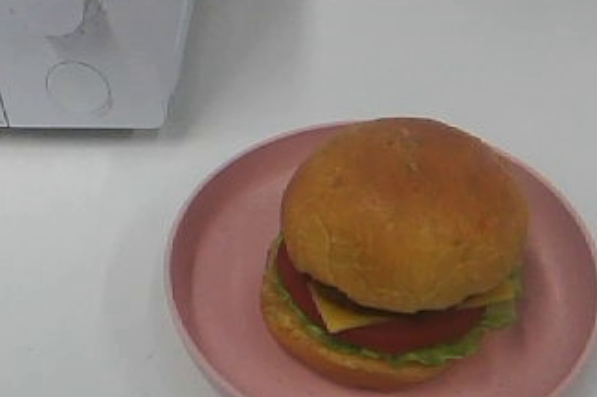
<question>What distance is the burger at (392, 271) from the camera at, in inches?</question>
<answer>around 14.5 in</answer>
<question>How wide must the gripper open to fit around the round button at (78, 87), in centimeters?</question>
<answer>around 3.5 cm</answer>
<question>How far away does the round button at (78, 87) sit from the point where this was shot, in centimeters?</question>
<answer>around 51.3 cm</answer>
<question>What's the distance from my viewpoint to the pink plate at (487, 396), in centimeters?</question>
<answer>around 41.3 cm</answer>
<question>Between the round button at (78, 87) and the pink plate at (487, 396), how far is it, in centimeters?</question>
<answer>around 27.6 cm</answer>
